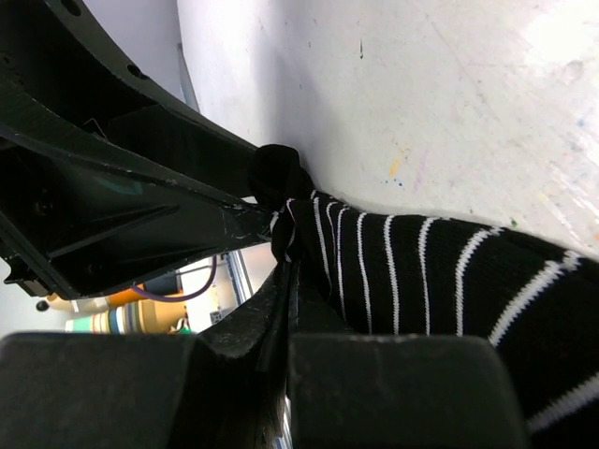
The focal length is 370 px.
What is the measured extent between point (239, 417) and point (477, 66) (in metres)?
0.068

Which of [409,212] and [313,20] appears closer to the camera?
[409,212]

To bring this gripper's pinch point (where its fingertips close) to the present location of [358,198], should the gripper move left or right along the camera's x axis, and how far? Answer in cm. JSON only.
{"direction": "right", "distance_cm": 2.1}

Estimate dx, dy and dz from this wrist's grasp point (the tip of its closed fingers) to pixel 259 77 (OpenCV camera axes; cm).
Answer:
(-1.9, -9.2, 3.7)

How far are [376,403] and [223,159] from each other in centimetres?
14.4

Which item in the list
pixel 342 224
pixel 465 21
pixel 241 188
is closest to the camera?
pixel 465 21

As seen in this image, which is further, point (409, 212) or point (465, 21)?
point (409, 212)

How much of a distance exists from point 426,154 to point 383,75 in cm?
2.4

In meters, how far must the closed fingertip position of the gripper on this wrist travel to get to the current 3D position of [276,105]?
0.075

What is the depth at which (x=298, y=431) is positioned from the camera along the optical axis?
29 mm

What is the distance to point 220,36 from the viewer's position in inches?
10.34

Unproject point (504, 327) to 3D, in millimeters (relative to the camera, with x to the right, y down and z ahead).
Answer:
(34, 18, 62)

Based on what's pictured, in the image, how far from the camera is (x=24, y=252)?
0.128 meters

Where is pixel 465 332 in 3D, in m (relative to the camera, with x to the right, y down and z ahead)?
(0.031, 0.022, 0.072)

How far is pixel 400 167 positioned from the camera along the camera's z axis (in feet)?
0.287

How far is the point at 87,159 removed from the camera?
115mm

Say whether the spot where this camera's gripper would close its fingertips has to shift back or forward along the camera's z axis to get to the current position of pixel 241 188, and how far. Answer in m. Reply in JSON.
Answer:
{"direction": "forward", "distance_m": 0.019}

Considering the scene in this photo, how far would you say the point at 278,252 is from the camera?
0.473 ft

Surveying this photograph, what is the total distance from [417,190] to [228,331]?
0.051 metres

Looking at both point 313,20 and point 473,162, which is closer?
point 473,162

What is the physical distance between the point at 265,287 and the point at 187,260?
4.7 cm

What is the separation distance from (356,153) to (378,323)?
48 mm

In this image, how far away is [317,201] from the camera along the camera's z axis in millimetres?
129

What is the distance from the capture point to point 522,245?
5.7 cm

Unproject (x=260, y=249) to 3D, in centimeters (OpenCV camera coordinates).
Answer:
(-3.4, 2.0, 27.4)

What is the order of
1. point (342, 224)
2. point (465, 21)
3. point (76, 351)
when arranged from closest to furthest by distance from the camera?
point (76, 351) < point (465, 21) < point (342, 224)

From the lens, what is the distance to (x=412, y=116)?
0.260 feet
